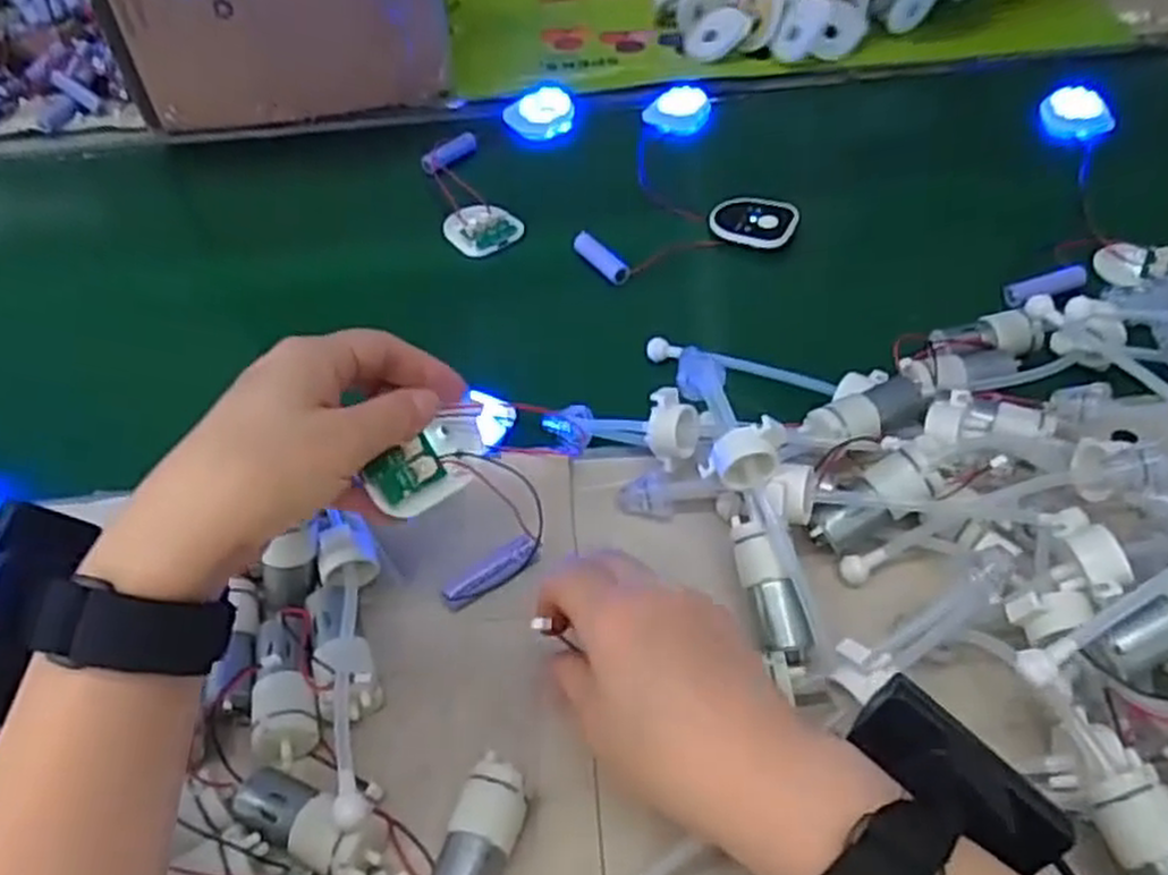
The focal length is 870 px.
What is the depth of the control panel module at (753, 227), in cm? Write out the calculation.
Edge pixels: (708, 216), (797, 228)
Physical size ≈ 6.3 cm
Size in pixels = sqrt((797 - 708)^2 + (228 - 216)^2) = 90 px
Depth = focal length * physical size / size in pixels = 870 * 6.3 / 90 = 60.9 cm
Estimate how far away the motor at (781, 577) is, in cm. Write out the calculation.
Edge pixels: (756, 489), (822, 669)
Physical size ≈ 8.5 cm
Size in pixels = sqrt((822 - 756)^2 + (669 - 489)^2) = 192 px
Depth = focal length * physical size / size in pixels = 870 * 8.5 / 192 = 38.5 cm
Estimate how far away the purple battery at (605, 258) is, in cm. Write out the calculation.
Edge pixels: (575, 237), (627, 280)
Physical size ≈ 4.6 cm
Size in pixels = sqrt((627 - 575)^2 + (280 - 237)^2) = 67 px
Depth = focal length * physical size / size in pixels = 870 * 4.6 / 67 = 59.7 cm
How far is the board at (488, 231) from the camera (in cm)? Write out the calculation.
Edge pixels: (442, 231), (524, 231)
Physical size ≈ 6.0 cm
Size in pixels = 524 - 442 = 82 px
Depth = focal length * physical size / size in pixels = 870 * 6.0 / 82 = 63.7 cm
